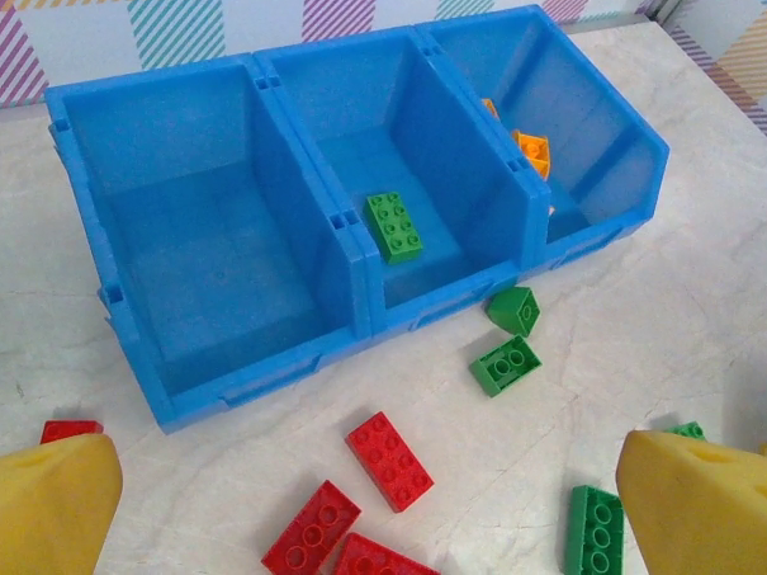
Prompt: In the picture, if the red lego at [377, 444] slid a little to the left, would the sideways gap between the red lego at [377, 444] and the green brick at [512, 359] widen?
Response: Yes.

Prompt: If the red lego at [377, 444] were pushed sideways until it fit snugly against the green brick at [512, 359], which way would it travel in the photo, left or right?
Response: Right.

